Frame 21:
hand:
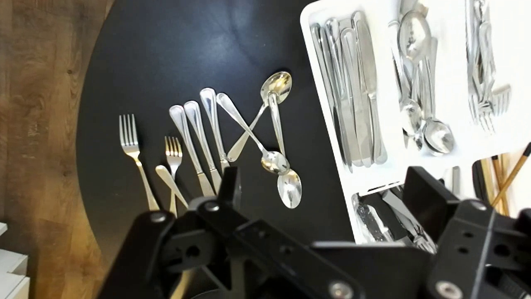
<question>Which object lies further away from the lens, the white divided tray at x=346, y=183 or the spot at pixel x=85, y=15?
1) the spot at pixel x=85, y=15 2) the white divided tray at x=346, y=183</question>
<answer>1</answer>
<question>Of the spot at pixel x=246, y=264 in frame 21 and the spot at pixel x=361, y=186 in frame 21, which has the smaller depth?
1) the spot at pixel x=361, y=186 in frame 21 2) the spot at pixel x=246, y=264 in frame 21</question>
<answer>2</answer>
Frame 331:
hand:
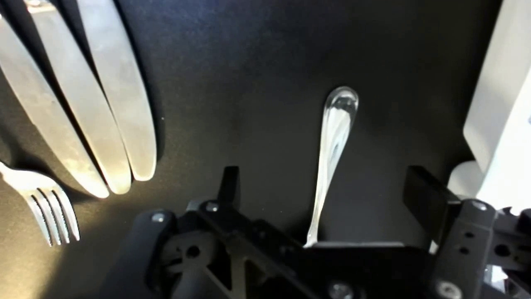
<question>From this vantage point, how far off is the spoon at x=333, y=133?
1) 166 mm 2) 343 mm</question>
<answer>1</answer>
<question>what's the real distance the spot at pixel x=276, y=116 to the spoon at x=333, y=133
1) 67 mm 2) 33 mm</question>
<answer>2</answer>
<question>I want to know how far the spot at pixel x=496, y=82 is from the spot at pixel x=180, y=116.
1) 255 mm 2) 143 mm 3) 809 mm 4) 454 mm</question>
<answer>2</answer>
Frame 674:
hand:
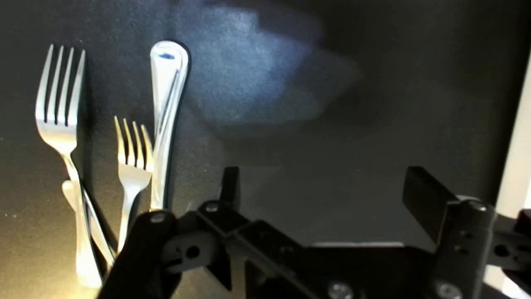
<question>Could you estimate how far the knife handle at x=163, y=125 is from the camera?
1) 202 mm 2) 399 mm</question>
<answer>1</answer>
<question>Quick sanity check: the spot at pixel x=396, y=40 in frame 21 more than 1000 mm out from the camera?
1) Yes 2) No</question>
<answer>2</answer>
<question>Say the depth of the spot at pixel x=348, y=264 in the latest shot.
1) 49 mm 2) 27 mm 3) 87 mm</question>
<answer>3</answer>
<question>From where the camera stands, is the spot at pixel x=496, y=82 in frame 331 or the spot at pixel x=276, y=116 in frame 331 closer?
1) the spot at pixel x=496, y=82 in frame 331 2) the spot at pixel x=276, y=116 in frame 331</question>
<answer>1</answer>
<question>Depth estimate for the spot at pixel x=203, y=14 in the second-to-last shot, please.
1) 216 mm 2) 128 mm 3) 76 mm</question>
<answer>2</answer>
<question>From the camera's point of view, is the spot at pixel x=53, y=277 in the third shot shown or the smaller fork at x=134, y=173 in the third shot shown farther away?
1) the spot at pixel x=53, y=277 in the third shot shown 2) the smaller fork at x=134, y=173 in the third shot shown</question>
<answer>1</answer>
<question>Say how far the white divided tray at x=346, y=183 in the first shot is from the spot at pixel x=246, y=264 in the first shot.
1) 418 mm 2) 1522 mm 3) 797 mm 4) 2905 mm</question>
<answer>1</answer>
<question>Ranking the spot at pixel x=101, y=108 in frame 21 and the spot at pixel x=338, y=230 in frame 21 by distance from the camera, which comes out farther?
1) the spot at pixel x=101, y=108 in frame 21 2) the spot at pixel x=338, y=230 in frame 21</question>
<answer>2</answer>
